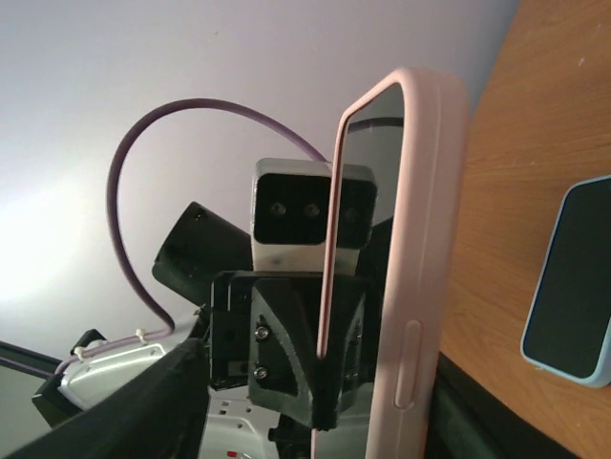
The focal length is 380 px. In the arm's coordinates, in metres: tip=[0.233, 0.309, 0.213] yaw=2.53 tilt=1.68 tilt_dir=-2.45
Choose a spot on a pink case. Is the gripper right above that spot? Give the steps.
Pink case: pixel (433, 148)
Going straight down, the gripper lands: right of the picture
Offset right in the picture ≈ 0.056 m (measured parallel to the ground, though from here the point appears left of the landing spot)
Offset up in the picture ≈ -0.018 m
Picture right, in the arm's axes = (cos(yaw), sin(yaw)) = (cos(2.53), sin(2.53)) = (-0.819, 0.574)
Picture up, in the arm's axes = (-sin(yaw), cos(yaw)) = (-0.574, -0.819)
Move = offset right × picture right + offset up × picture up = 0.056 × (-0.819, 0.574) + (-0.018) × (-0.574, -0.819) = (-0.036, 0.047) m
Goal = tip + move = (0.233, 0.309) + (-0.036, 0.047) = (0.197, 0.356) m
Distance to move = √((-0.036)² + 0.047²) = 0.059 m
Lined up (within 0.02 m)? 0.059 ≥ 0.02, so no
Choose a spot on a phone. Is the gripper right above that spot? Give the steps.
Phone: pixel (567, 330)
Going straight down, the gripper lands: right of the picture
Offset right in the picture ≈ 0.003 m
Offset up in the picture ≈ 0.160 m
Picture right, in the arm's axes = (cos(yaw), sin(yaw)) = (cos(2.53), sin(2.53)) = (-0.819, 0.574)
Picture up, in the arm's axes = (-sin(yaw), cos(yaw)) = (-0.574, -0.819)
Move = offset right × picture right + offset up × picture up = 0.003 × (-0.819, 0.574) + 0.160 × (-0.574, -0.819) = (-0.094, -0.129) m
Goal = tip + move = (0.233, 0.309) + (-0.094, -0.129) = (0.139, 0.180) m
Distance to move = √((-0.094)² + (-0.129)²) = 0.160 m
Lined up (within 0.02 m)? 0.160 ≥ 0.02, so no
